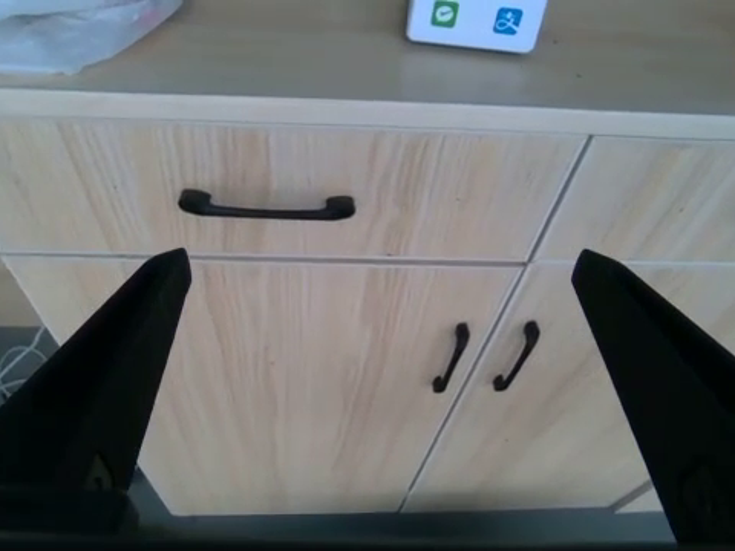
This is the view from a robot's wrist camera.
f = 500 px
> Between the spot at pixel (461, 314) and the spot at pixel (362, 115), which is further from where the shot was taken?
The spot at pixel (461, 314) is more distant.
> checking depth order, the spot at pixel (640, 479) or the spot at pixel (460, 120) nearer the camera?
The nearer one is the spot at pixel (460, 120).
> Compute the depth of the spot at pixel (221, 288) in camera coordinates. Use cm.
45.9 cm, roughly.
> From where this photo was taken, how far away is the spot at pixel (515, 48), in cm?
I'd estimate 38.0 cm.
> Find the distance between the spot at pixel (184, 476) and the camera. Use cm.
It's about 81.9 cm away.
> how far is the spot at pixel (640, 479) from the spot at pixel (221, 288) in real life
Use cm.
Just about 88.5 cm.
